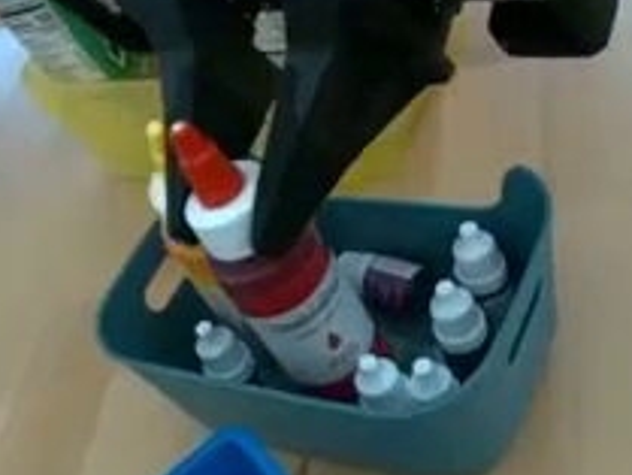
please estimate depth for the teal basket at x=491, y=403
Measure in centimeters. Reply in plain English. Relative to the camera, the teal basket at x=491, y=403 sits at a depth of 29.7 centimeters.
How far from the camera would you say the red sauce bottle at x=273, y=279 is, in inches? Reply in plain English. From where the picture was taken, the red sauce bottle at x=273, y=279 is about 11.6 inches away.
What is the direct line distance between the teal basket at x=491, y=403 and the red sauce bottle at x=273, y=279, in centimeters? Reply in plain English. A straight line from the teal basket at x=491, y=403 to the red sauce bottle at x=273, y=279 would be 7.7 centimeters long.
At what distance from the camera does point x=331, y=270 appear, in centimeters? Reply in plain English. Measured from the camera, point x=331, y=270 is 31.3 centimeters away.
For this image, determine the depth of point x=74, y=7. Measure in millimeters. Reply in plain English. Relative to the camera, point x=74, y=7 sits at a depth of 354 millimeters.
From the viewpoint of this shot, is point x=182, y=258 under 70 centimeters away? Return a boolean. True
